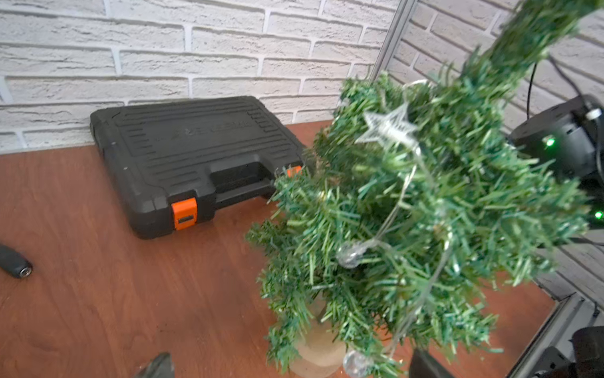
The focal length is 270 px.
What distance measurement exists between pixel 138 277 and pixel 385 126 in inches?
15.14

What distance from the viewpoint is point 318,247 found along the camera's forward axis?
173mm

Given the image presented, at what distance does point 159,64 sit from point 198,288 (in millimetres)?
437

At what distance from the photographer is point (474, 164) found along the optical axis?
0.153 meters

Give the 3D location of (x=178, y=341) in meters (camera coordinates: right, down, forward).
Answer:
(-0.159, 0.183, 0.329)

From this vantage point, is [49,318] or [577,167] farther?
[49,318]

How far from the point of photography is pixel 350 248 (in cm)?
16.8

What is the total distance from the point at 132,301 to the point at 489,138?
1.376ft

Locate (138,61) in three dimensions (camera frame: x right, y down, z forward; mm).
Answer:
(-323, -233, 536)

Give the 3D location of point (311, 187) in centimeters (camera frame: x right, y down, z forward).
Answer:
(0.6, 0.0, 18.4)

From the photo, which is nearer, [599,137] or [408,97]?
[408,97]

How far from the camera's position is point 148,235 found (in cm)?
40.3

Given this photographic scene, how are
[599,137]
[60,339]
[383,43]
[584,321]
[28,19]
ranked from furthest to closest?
[383,43], [584,321], [28,19], [60,339], [599,137]

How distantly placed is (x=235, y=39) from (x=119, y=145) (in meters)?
0.335

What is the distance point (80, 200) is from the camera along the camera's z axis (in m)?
0.434

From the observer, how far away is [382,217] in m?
0.171

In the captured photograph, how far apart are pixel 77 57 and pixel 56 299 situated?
1.278 ft

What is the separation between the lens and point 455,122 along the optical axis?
0.500ft

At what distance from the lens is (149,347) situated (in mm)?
316

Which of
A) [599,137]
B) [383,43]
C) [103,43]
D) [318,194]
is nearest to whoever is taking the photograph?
[318,194]

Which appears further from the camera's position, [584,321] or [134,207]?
[584,321]

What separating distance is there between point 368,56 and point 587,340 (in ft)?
2.530

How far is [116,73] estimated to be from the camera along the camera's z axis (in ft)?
1.725
